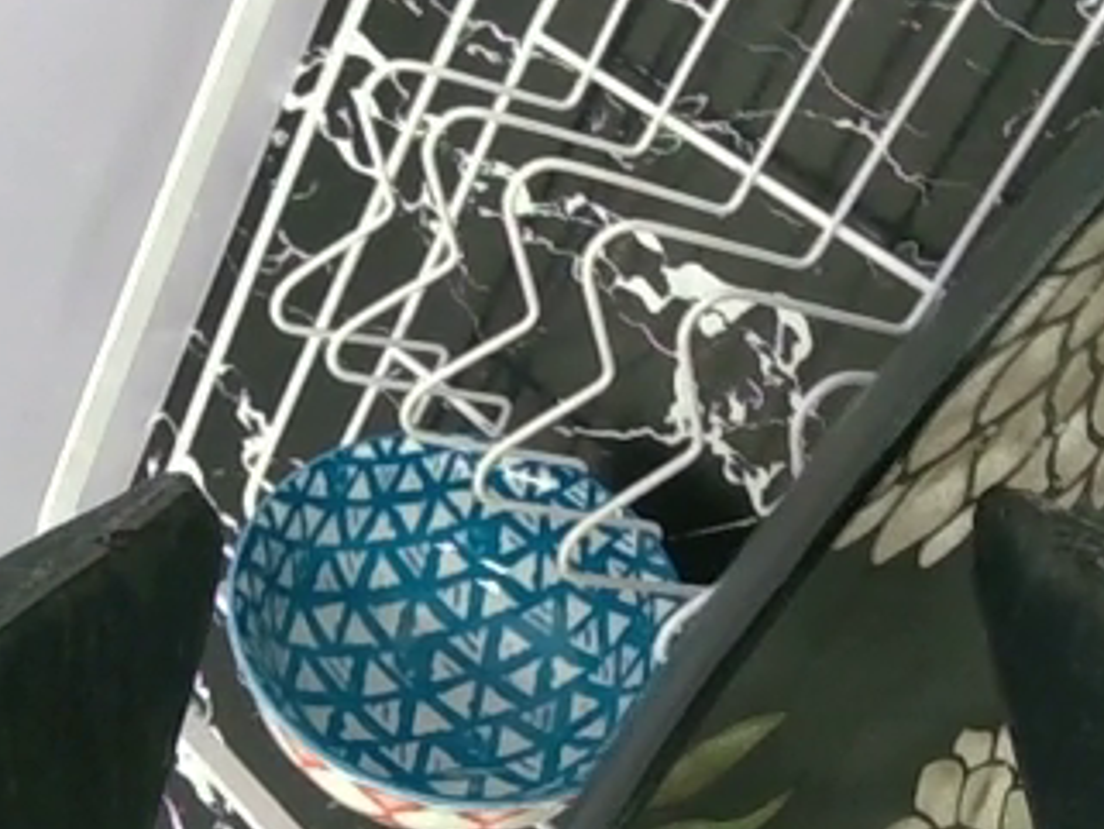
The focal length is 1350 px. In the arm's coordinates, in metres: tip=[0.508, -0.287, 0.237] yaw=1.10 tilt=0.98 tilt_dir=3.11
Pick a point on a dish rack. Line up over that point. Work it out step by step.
Dish rack: pixel (617, 221)
Going straight down, the gripper lands at: (1070, 408)
Offset right in the picture ≈ -0.134 m
Offset up in the picture ≈ 0.051 m
Picture right, in the arm's axes = (cos(yaw), sin(yaw)) = (cos(1.10), sin(1.10)) = (0.454, 0.891)
Picture up, in the arm's axes = (-sin(yaw), cos(yaw)) = (-0.891, 0.454)
Move = offset right × picture right + offset up × picture up = -0.134 × (0.454, 0.891) + 0.051 × (-0.891, 0.454) = (-0.106, -0.096) m
New position = tip + move = (0.508, -0.287) + (-0.106, -0.096) = (0.402, -0.383) m
Distance to move = √((-0.106)² + (-0.096)²) = 0.143 m
Lined up before moving (within 0.02 m)? 0.143 ≥ 0.02, so no
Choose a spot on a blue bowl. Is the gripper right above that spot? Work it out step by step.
Blue bowl: pixel (424, 662)
Going straight down, the gripper lands at: (1070, 408)
Offset right in the picture ≈ -0.162 m
Offset up in the picture ≈ -0.076 m
Picture right, in the arm's axes = (cos(yaw), sin(yaw)) = (cos(1.10), sin(1.10)) = (0.454, 0.891)
Picture up, in the arm's axes = (-sin(yaw), cos(yaw)) = (-0.891, 0.454)
Move = offset right × picture right + offset up × picture up = -0.162 × (0.454, 0.891) + (-0.076) × (-0.891, 0.454) = (-0.006, -0.179) m
New position = tip + move = (0.508, -0.287) + (-0.006, -0.179) = (0.502, -0.466) m
Distance to move = √((-0.006)² + (-0.179)²) = 0.179 m
Lined up (within 0.02 m)? 0.179 ≥ 0.02, so no
